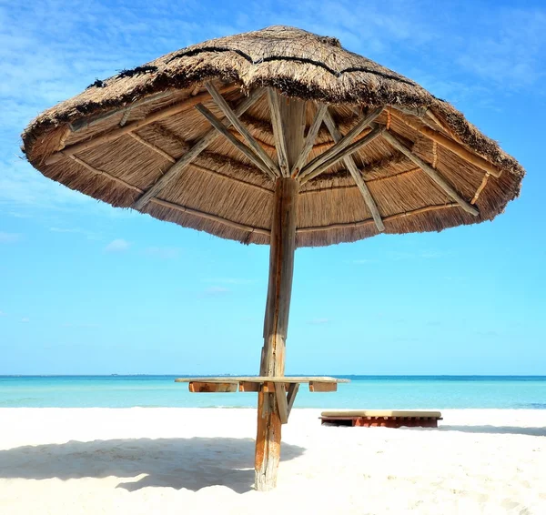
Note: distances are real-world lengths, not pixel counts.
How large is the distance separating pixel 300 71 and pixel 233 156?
2.22 m

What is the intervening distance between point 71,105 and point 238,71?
3.65ft

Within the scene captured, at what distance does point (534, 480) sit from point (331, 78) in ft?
9.89

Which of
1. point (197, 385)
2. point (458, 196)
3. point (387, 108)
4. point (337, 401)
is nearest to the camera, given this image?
point (197, 385)

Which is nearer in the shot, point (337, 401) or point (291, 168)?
point (291, 168)

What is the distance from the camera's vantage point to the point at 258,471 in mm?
3730

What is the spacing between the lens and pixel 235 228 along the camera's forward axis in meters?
6.04

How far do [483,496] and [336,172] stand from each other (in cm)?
313

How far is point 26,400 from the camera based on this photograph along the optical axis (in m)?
21.9

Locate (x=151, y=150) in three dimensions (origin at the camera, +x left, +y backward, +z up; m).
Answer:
(1.07, -5.07, 0.94)

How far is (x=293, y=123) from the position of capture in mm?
4422

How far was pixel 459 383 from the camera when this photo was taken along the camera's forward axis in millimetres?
47531

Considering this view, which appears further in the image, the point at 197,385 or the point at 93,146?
the point at 93,146

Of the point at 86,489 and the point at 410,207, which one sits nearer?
the point at 86,489

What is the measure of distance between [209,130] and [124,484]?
292 cm

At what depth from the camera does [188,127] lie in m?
4.99

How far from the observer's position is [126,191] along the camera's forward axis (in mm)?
5277

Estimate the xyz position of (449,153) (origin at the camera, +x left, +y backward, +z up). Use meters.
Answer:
(-1.48, -4.83, 0.87)

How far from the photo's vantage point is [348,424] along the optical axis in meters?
8.68

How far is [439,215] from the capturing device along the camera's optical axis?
5.48 metres

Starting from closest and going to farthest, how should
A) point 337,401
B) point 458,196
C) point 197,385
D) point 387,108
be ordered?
point 197,385, point 387,108, point 458,196, point 337,401

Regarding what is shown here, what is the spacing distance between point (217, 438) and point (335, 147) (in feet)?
13.0

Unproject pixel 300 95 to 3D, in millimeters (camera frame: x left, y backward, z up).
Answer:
(-161, -3342, 940)
